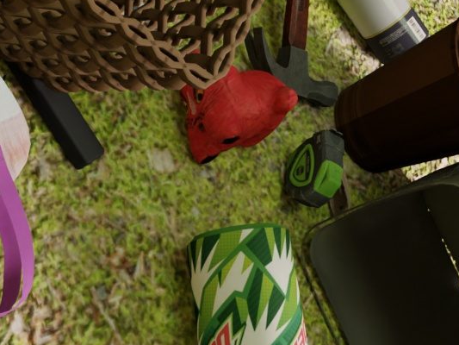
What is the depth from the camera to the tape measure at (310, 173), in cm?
73.7
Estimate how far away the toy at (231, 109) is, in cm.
70.2
